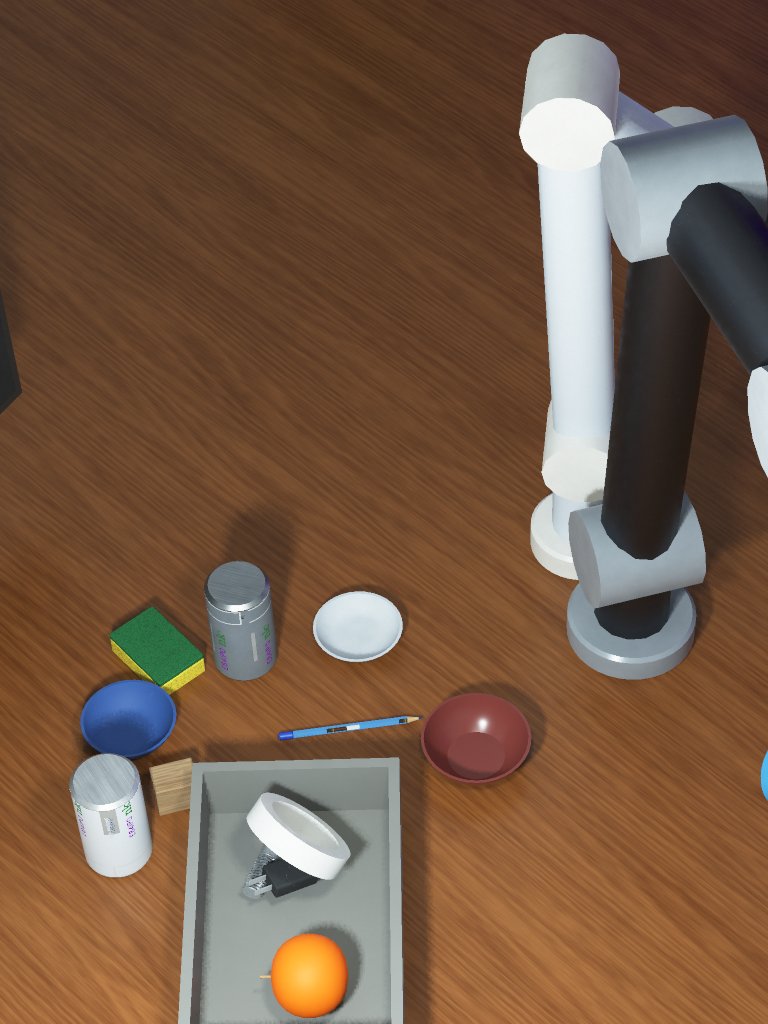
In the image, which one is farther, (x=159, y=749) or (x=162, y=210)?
(x=162, y=210)

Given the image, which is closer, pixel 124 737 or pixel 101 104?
pixel 124 737

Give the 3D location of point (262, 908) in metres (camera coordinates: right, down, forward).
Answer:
(-0.116, 0.379, 2.265)

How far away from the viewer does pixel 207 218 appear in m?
2.925

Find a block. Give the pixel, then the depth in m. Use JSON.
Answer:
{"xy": [172, 785], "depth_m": 2.317}

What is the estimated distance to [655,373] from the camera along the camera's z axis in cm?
209.8

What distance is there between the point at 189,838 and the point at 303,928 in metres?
0.139

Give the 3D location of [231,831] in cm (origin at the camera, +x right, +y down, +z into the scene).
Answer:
(-14.9, 31.3, 232.4)

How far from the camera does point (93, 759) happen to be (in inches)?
88.22

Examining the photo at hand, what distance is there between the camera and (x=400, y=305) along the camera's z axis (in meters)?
2.811

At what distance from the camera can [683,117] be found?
2295mm

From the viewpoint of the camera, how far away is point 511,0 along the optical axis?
3.196 m

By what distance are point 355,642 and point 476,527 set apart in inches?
8.08

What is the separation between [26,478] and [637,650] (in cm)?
72.0

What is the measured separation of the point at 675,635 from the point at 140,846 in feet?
1.923

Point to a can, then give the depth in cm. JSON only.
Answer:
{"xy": [111, 814], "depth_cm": 221.2}

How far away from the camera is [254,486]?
8.623 ft

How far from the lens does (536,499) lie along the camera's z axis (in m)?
2.601

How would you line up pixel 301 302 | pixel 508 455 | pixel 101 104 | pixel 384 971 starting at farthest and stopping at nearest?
pixel 101 104, pixel 301 302, pixel 508 455, pixel 384 971
